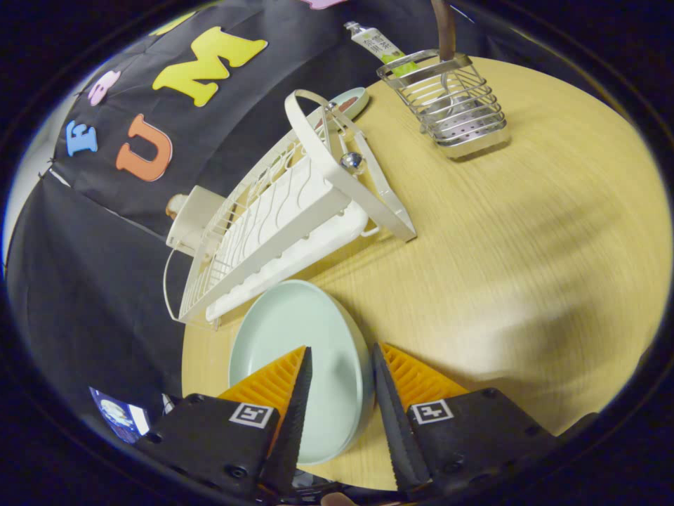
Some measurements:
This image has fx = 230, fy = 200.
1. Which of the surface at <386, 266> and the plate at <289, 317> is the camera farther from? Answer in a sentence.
The plate at <289, 317> is farther.
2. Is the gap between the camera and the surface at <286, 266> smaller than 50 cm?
yes
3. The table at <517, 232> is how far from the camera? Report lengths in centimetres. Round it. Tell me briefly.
Around 10 cm.
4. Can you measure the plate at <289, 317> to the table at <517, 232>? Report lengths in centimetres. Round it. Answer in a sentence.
It comes to 21 cm.
